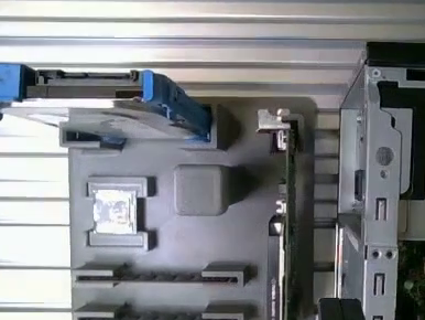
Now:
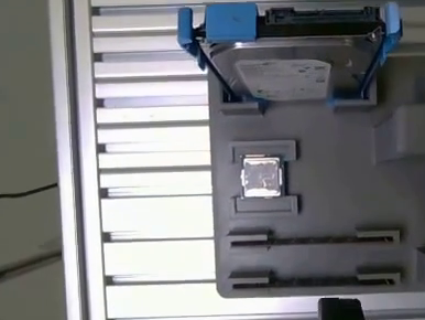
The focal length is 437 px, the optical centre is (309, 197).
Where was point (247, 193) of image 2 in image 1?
[99, 228]
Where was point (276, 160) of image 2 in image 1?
[128, 196]
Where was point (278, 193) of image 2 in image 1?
[129, 229]
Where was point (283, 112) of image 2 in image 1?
[136, 149]
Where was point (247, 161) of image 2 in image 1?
[98, 197]
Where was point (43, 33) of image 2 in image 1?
hidden
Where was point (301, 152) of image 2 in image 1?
[156, 189]
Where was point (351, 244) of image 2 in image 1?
[201, 282]
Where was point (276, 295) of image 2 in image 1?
out of view
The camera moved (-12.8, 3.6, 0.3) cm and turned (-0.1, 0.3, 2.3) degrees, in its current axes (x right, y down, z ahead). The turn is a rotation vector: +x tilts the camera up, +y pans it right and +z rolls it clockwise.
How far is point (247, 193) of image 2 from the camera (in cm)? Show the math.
In image 1: (99, 228)
Lens distortion: small
With the camera's turn undone = (99, 228) rotated by (0.1, -0.3, -2.3) degrees = (98, 236)
Shift in x = 98 - 247 = -149 px
Pixels from centre = 98 - 309 = -211 px
Depth = (focal length · move right - pixels from centre · move ahead) / shift = (437 · (-12.8) - (-211) · 0.3) / (-149) = (-5593.6 - (-63.3)) / (-149) = -5530.3 / (-149) = 37.1 cm
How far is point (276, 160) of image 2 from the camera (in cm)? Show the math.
In image 1: (128, 196)
Lens distortion: small
With the camera's turn undone = (128, 196) rotated by (0.1, -0.3, -2.3) degrees = (125, 203)
Shift in x = 125 - 276 = -151 px
Pixels from centre = 125 - 309 = -184 px
Depth = (focal length · move right - pixels from centre · move ahead) / shift = (437 · (-12.8) - (-184) · 0.3) / (-151) = (-5593.6 - (-55.2)) / (-151) = -5538.4 / (-151) = 36.7 cm
